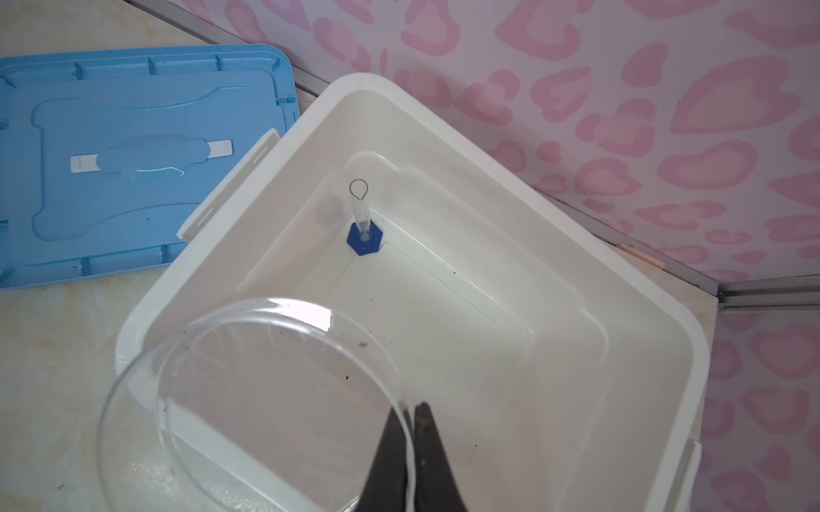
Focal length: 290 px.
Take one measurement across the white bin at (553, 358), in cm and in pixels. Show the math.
True span ≈ 36.0 cm
Opposite edges: (201, 205), (698, 402)
Apparent span = √((698 − 201)² + (402 − 205)²) = 535 px
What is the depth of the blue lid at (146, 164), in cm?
33.0
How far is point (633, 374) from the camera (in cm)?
23.4
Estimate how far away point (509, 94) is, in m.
0.311
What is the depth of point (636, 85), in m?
0.254
